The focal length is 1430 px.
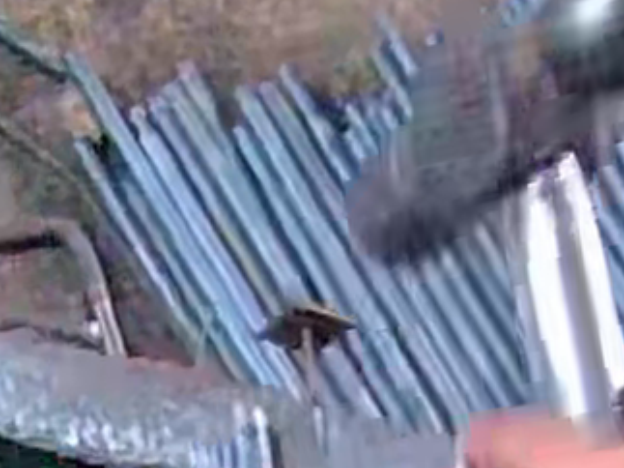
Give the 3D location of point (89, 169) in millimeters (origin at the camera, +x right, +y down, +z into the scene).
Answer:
(-157, -46, 1008)

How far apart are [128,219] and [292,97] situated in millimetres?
157

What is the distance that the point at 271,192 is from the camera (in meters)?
1.008

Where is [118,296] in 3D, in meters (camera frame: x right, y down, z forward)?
(-0.130, 0.042, 0.962)

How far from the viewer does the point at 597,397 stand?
1.391ft

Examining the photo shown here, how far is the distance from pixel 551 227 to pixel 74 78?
667 millimetres

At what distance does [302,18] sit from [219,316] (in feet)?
0.886

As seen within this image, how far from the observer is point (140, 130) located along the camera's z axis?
1.027 meters

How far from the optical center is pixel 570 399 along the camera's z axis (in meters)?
0.426

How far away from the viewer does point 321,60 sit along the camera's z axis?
3.555 ft

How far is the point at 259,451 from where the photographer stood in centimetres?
53.8

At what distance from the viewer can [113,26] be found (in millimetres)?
1084

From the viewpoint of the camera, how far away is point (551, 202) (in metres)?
0.436

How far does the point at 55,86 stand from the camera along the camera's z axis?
104.2cm

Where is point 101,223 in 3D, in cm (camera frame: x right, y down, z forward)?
(-14.5, -0.8, 98.8)
